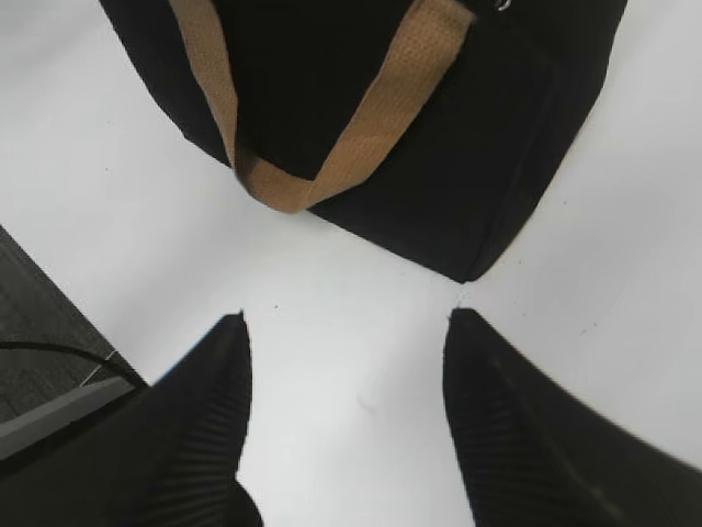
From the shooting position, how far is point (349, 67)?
23.5cm

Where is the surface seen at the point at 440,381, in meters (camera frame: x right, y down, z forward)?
(0.054, 0.086, 0.336)

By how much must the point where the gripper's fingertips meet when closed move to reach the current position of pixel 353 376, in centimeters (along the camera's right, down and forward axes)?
(0.1, 5.9, 22.4)

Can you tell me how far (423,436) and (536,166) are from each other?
0.569 ft

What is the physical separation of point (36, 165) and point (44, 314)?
2.999ft

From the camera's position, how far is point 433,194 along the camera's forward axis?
0.271 m

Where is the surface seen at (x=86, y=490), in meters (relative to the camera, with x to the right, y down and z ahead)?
(-0.030, 0.027, 0.060)

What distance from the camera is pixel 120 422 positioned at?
3.06 inches

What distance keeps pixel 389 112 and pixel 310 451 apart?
0.709 feet

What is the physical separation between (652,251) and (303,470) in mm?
255

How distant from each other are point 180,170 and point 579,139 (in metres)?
0.282

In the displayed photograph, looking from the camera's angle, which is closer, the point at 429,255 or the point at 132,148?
the point at 429,255

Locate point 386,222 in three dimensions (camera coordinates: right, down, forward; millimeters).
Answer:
(20, -13, 321)

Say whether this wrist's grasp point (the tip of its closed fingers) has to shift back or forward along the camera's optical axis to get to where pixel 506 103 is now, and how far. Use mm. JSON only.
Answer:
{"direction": "forward", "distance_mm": 86}

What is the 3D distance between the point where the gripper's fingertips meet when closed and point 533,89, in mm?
132

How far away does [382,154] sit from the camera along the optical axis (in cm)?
26.5

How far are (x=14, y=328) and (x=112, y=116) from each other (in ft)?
3.285

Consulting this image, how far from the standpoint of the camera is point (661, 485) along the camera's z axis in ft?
0.202

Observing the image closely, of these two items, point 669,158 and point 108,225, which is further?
point 108,225

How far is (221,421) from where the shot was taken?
9.7 cm

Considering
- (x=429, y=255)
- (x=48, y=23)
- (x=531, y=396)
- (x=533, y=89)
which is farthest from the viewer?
(x=48, y=23)

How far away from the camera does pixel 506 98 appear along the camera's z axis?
0.206 metres

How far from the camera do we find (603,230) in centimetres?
34.4

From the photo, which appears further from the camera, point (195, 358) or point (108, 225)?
point (108, 225)

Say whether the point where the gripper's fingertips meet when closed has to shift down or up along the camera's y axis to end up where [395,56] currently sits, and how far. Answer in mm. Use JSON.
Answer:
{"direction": "up", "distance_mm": 99}

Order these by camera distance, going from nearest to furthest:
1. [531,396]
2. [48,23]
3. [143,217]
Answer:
1. [531,396]
2. [143,217]
3. [48,23]

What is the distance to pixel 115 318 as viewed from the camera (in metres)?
0.379
